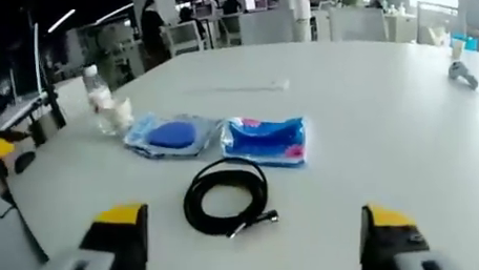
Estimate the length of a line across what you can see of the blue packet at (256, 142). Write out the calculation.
Real size ≈ 13.0 cm
Edges: (221, 142), (305, 142)
Size in the image = 305 − 221 = 84 px
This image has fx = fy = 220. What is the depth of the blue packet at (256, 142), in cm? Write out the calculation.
Distance from the camera = focal length × real size ÷ size in the image = 220 × 13.0 ÷ 84 = 34.0 cm
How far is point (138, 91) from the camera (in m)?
0.758
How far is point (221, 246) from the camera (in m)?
0.202
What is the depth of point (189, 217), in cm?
23.8
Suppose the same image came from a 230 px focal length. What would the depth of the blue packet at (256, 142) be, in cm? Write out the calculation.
Distance from the camera = focal length × real size ÷ size in the image = 230 × 13.0 ÷ 84 = 35.6 cm
